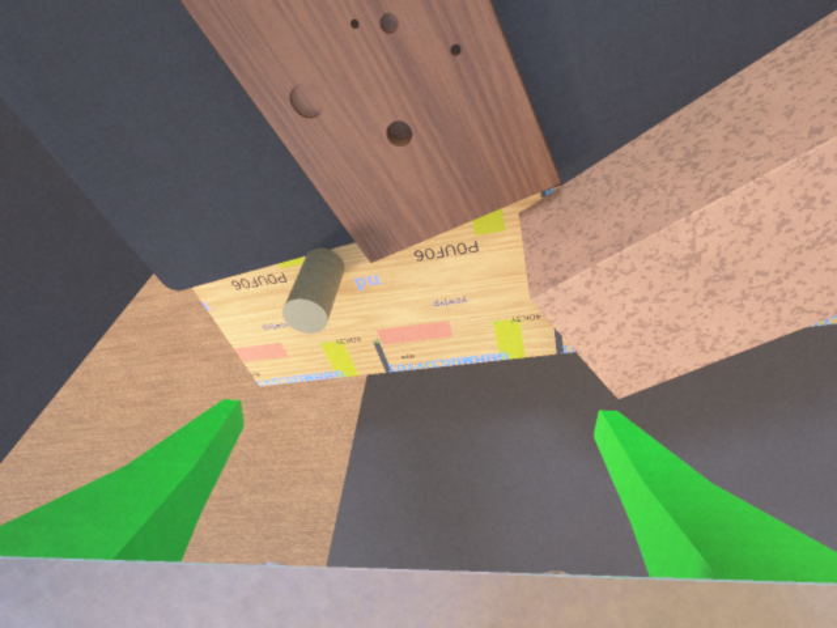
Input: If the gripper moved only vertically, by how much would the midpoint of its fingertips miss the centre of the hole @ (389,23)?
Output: Around 5.0 cm
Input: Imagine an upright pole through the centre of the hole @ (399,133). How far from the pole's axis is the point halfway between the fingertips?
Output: Around 3.9 cm
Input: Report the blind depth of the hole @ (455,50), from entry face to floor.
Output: Around 0.7 cm
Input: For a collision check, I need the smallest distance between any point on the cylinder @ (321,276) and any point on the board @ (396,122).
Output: Around 2.8 cm
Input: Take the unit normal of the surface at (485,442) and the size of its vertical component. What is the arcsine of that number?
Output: Around 0°
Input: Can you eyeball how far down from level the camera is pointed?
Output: Around 48°
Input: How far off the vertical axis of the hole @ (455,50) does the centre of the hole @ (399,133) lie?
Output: Around 5.7 cm
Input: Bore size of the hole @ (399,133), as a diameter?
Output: Around 1.6 cm
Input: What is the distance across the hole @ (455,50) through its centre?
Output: Around 0.6 cm
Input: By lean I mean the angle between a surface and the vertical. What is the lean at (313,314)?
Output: Around 90°
